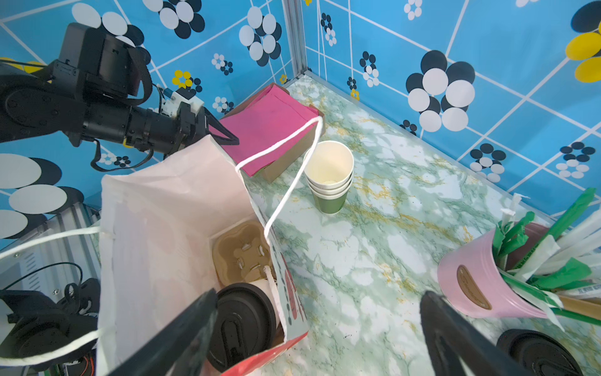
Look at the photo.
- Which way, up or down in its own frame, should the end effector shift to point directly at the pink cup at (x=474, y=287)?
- In the gripper's own frame, pointing straight at the pink cup at (x=474, y=287) requires the gripper to move down.
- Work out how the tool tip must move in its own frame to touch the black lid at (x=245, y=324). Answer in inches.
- In the gripper's frame, the offset from the fingertips to the black lid at (x=245, y=324) is 2.9in to the left, 5.7in down and 3.1in forward.
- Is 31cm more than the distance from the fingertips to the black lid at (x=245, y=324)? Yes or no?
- Yes
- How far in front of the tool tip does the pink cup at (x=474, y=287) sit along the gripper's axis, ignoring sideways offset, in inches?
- 5.5in or so.
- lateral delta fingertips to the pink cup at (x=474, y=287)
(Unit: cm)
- Roughly 22.2cm to the right for the pink cup at (x=474, y=287).
